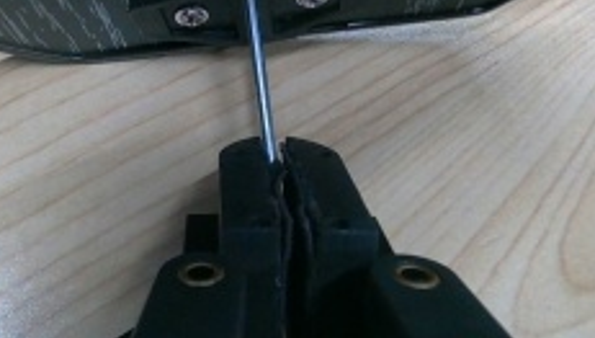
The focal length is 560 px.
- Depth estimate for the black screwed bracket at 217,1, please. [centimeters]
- Looks like 8.4cm.
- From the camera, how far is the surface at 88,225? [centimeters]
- Its depth is about 10.8cm.
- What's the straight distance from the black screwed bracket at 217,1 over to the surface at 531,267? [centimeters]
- Roughly 8.0cm.
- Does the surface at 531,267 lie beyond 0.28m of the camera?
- no
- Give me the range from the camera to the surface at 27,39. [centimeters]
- Somewhere near 11.0cm.
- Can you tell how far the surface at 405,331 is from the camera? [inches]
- I'd say 2.5in.
